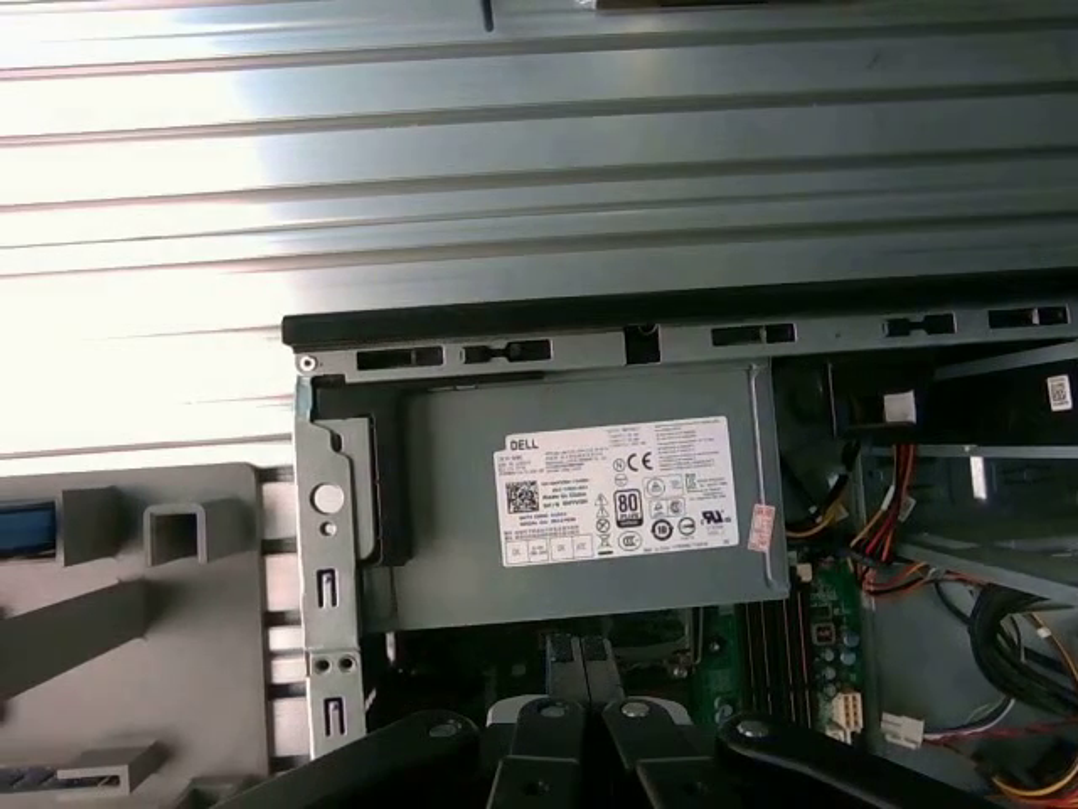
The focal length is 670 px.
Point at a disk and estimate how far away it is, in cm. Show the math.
Position in the image: (22, 526)
Endpoints: (28, 503), (28, 557)
Apparent size = 557 - 503 = 54 px
Physical size ≈ 2.5 cm
Distance from the camera = focal length · physical size / apparent size = 670 · 2.5 / 54 = 31.0 cm
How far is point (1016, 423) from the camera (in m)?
0.258
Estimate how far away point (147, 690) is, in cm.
35.7
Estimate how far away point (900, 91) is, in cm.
39.2
